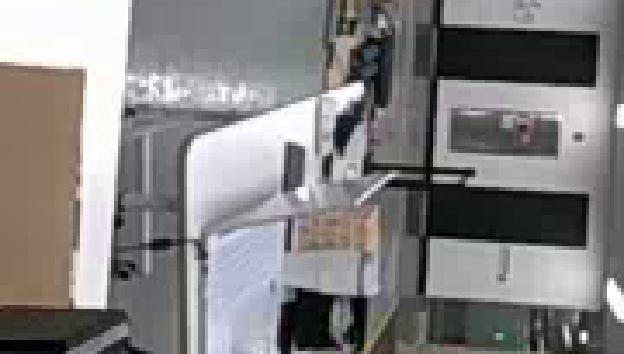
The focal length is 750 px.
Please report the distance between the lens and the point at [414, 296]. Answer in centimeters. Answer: around 931.7 centimeters
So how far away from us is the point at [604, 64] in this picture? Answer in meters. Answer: around 8.518 meters
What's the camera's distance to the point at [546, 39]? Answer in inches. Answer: around 339.8 inches
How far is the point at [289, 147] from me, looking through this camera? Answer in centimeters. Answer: around 155.2 centimeters
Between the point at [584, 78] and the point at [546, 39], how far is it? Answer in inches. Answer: around 25.8 inches
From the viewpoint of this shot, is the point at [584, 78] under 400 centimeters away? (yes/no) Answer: no
